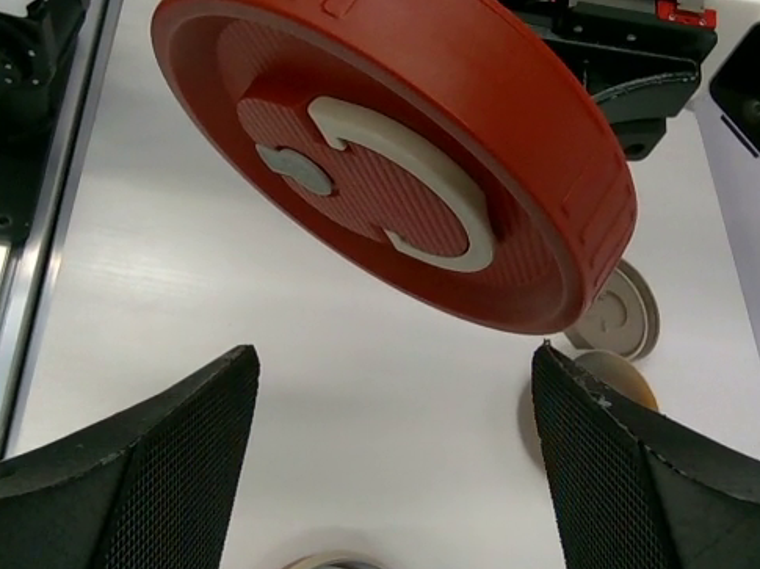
**Operator check: the lid seen at (271, 19) left or right of TCP?**
Left.

**Find the distance between the lid seen at (271, 19) and the camera.**
10 centimetres.

